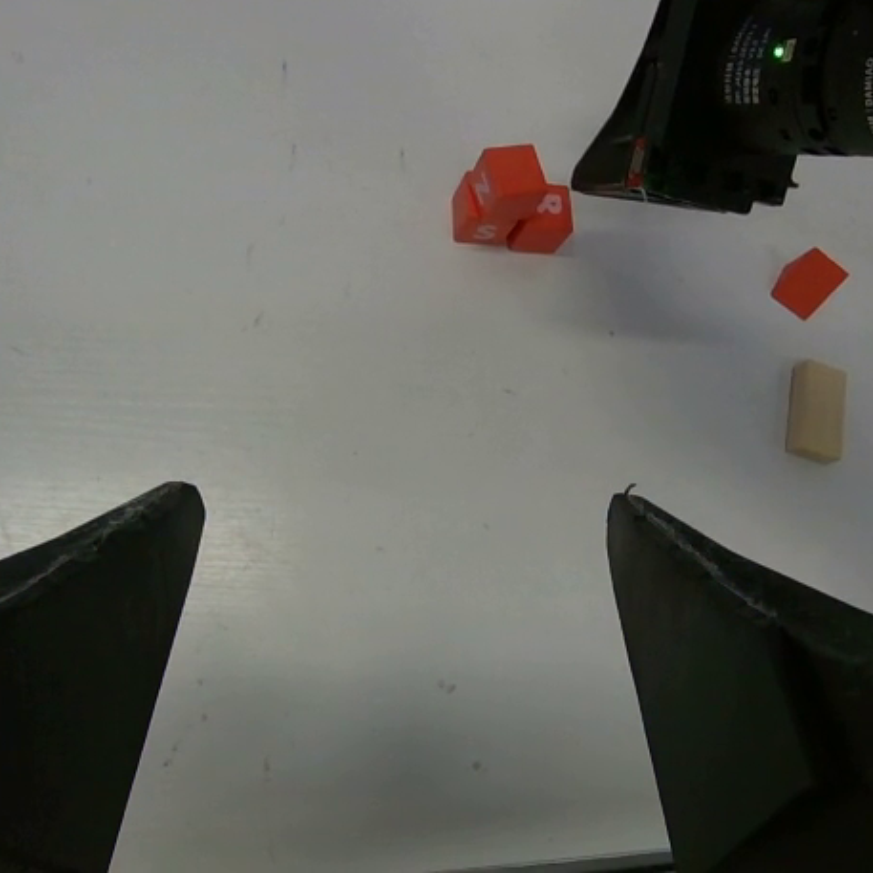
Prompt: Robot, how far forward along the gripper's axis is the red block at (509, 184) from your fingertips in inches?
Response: The axial distance from the jaws to the red block at (509, 184) is 10.1 in.

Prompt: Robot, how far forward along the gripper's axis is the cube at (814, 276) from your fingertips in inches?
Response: The axial distance from the jaws to the cube at (814, 276) is 11.5 in.

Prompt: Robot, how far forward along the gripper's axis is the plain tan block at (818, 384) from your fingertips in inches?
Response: The axial distance from the jaws to the plain tan block at (818, 384) is 9.1 in.

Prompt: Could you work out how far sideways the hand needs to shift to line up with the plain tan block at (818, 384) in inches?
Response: For the fingers to line up with the plain tan block at (818, 384), the hand should shift 9.6 in to the right.

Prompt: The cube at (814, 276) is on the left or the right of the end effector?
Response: Compared with the jaws, the cube at (814, 276) is off to the right.

